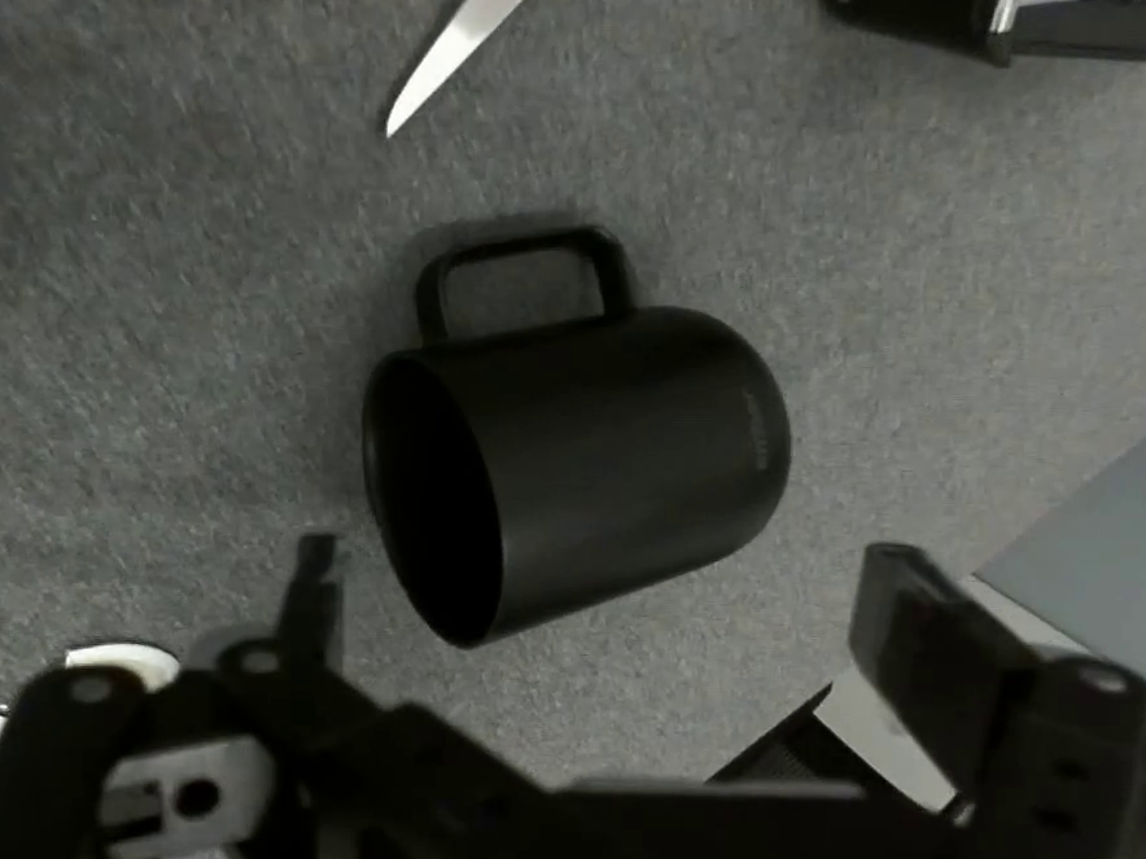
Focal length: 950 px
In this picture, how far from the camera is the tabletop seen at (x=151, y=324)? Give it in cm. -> 24.8 centimetres
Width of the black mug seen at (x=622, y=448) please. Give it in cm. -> 11.9 centimetres
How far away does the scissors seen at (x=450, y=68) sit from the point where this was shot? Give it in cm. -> 24.8 centimetres
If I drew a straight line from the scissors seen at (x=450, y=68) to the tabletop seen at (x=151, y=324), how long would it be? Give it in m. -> 0.103 metres
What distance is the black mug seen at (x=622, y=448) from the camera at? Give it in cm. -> 23.8 centimetres
